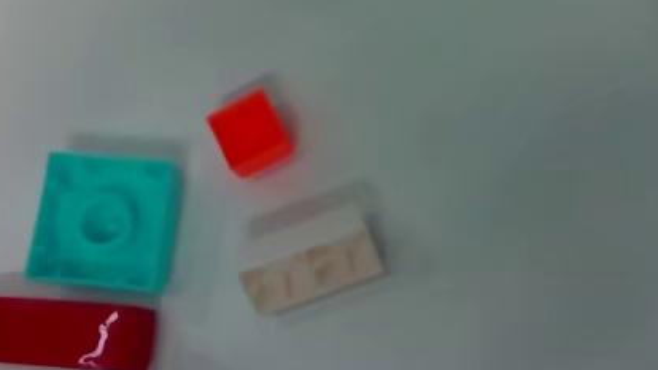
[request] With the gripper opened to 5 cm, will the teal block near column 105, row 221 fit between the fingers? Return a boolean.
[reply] True
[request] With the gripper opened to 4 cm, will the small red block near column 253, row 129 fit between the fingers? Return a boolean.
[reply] True
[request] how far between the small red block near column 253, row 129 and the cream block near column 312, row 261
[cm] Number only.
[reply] 3.4
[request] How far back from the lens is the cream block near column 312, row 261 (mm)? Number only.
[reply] 227
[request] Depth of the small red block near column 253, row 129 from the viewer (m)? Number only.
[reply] 0.229
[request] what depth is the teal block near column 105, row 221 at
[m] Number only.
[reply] 0.229
